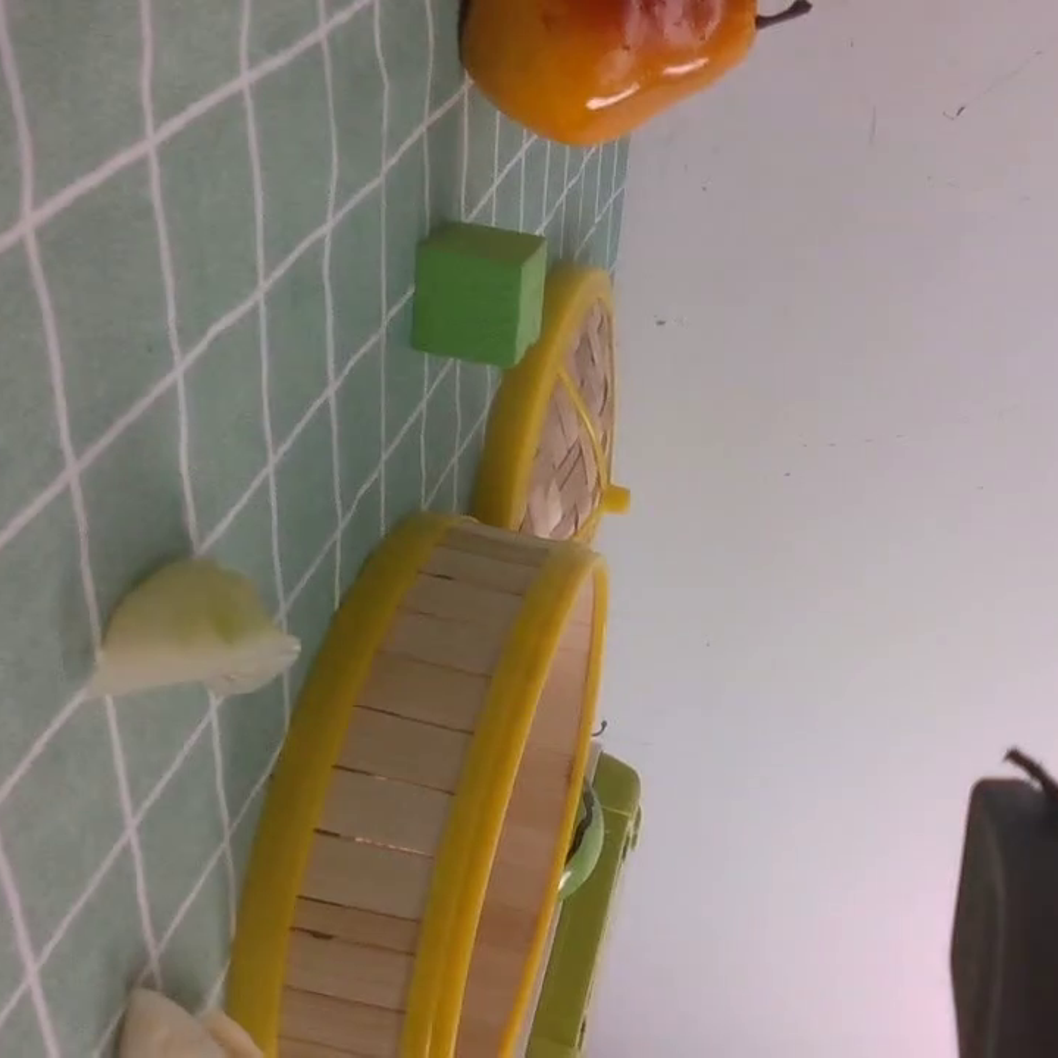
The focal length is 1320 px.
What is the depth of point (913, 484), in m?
0.840
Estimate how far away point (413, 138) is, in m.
0.414
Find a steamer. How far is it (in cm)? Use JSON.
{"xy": [419, 794], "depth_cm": 40.7}
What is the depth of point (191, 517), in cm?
32.1
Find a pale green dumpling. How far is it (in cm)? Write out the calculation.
Position in the image: (191, 632)
Edge pixels: (193, 557), (193, 685)
Span in the image = 685 - 557 = 128 px
Actual span ≈ 3.0 cm
Distance from the camera = focal length · actual span / span in the image = 1320 · 3.0 / 128 = 30.9 cm
